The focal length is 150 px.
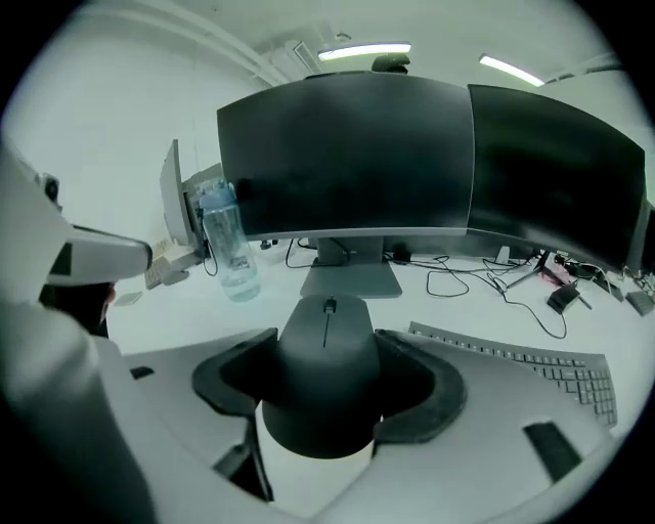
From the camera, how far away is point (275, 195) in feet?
0.969

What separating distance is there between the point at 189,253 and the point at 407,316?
0.920 meters

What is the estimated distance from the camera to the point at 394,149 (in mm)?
234

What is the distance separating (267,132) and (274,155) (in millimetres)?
49

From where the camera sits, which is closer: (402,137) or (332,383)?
(332,383)

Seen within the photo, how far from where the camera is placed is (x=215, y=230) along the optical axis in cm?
24.7

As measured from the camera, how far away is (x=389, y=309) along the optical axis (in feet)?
0.870

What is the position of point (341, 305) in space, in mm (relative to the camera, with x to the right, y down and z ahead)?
(9, 34, 105)

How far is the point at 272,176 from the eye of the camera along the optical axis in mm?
279

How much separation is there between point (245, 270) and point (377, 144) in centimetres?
35.5

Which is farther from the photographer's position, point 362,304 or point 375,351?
point 362,304

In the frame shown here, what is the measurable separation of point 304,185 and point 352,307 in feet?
0.838

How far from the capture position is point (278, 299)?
0.319 meters

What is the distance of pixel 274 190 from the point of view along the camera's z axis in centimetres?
29.1

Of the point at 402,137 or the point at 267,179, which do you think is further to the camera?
the point at 267,179

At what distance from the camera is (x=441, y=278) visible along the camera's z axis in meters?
0.323

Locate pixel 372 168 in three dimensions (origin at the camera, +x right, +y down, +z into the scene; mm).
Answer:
(81, -162, 254)

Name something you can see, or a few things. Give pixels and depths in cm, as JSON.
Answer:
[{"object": "dark mouse", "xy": [329, 358], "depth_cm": 7.0}]
